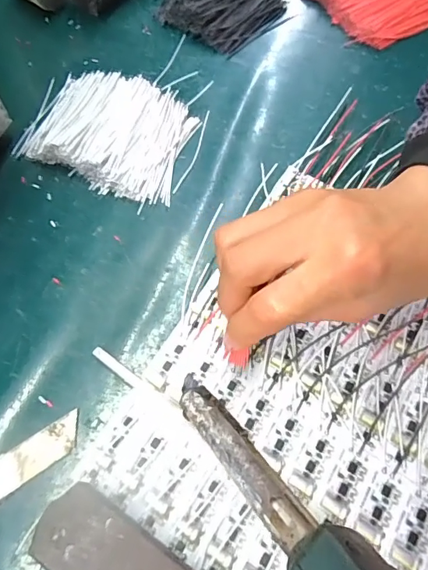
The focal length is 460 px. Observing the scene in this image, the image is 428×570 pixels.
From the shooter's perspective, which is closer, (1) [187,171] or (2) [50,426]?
(2) [50,426]

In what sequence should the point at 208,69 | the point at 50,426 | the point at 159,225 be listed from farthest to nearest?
the point at 208,69 > the point at 159,225 > the point at 50,426

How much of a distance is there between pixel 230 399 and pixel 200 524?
5.9 cm

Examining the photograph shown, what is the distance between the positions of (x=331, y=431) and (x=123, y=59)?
12.47 inches

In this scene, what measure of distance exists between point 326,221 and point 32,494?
195 mm

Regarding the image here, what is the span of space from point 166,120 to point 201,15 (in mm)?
117

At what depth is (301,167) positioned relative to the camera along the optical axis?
1.037 feet

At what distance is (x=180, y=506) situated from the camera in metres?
0.239

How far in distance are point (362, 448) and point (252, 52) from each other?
30.7cm

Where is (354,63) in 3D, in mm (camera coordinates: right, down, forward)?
(117, -186, 361)

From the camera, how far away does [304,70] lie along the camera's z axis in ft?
1.180

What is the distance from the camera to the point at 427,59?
0.364m

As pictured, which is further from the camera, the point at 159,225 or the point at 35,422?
the point at 159,225

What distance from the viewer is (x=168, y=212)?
0.307m

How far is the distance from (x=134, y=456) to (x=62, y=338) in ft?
0.255

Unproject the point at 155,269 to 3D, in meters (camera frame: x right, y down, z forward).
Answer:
(-0.038, -0.011, 0.290)

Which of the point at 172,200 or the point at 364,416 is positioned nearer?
the point at 364,416

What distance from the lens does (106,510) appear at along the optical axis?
226 mm

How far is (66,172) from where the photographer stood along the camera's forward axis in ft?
1.036

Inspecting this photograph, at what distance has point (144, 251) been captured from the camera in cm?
29.5

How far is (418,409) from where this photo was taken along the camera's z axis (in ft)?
0.852

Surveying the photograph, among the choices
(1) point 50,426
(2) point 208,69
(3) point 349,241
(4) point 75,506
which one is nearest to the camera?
(3) point 349,241

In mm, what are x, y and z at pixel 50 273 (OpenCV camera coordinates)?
(-103, -9, 287)
